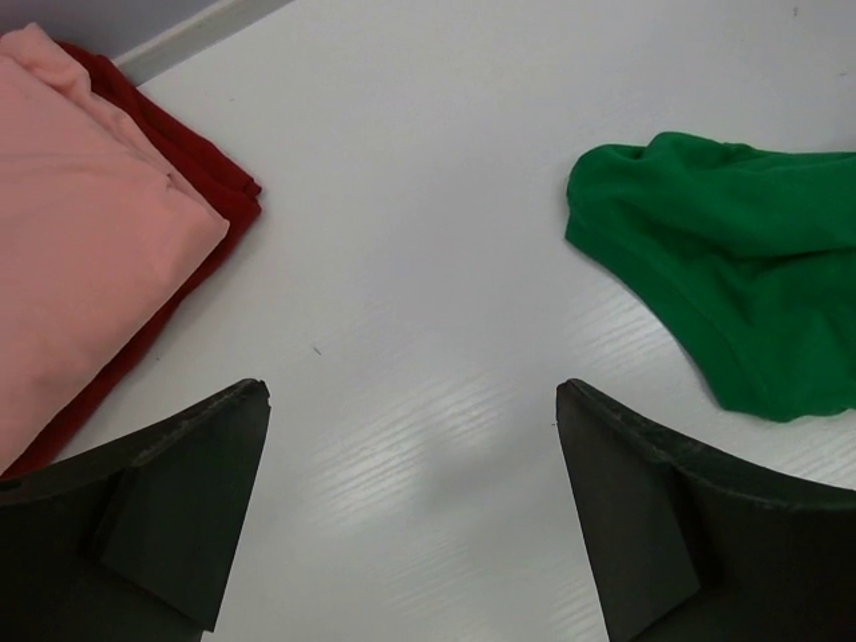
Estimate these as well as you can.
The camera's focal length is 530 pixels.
Say how far the tool tip is from the green cloth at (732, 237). (in millimetres) Use a full sentence.
From the fingertips, the distance to the green cloth comes to 203 millimeters.
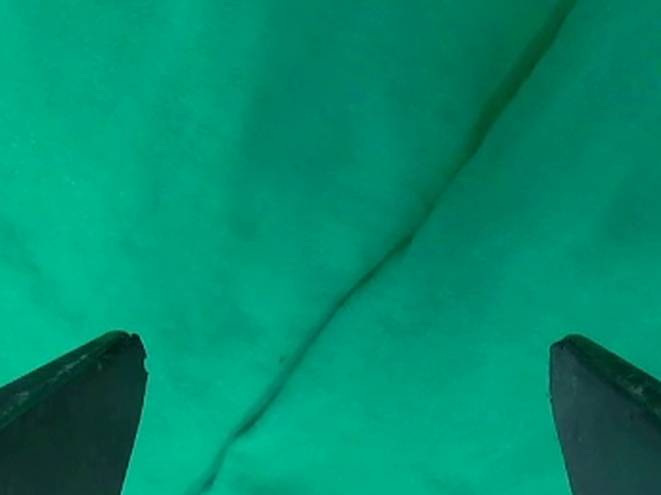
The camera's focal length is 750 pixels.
Say how far the tool tip is from the green cloth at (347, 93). (in millimetres) Use a full sentence.
From the fingertips, the distance to the green cloth comes to 52 millimeters.
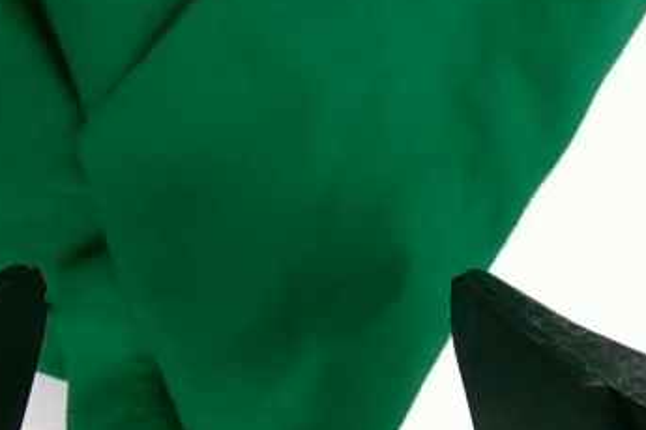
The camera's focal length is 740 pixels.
Say how far the tool tip is from the green cloth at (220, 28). (in millimetres) Use a full sentence.
From the fingertips, the distance to the green cloth comes to 50 millimeters.
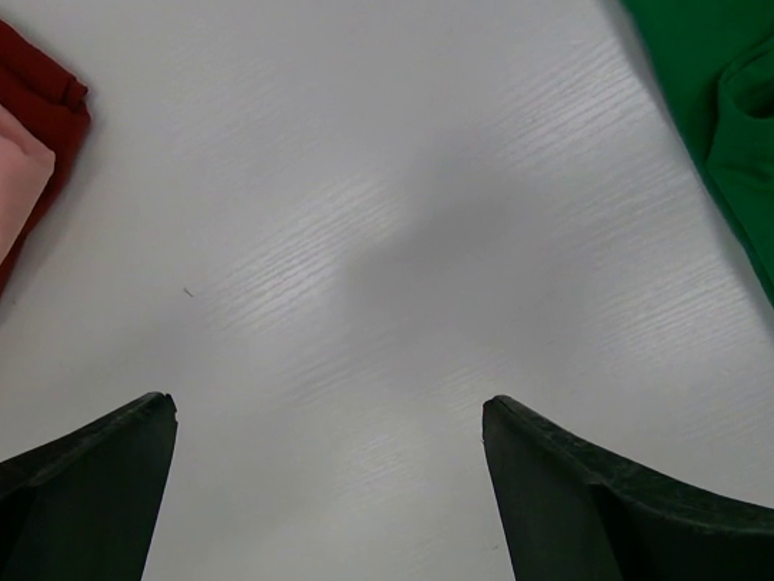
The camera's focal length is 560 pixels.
Say how far the tool tip is from the green cloth at (724, 46). (in millimetres) Use a full sentence.
From the fingertips, the distance to the green cloth at (724, 46) comes to 246 millimeters.
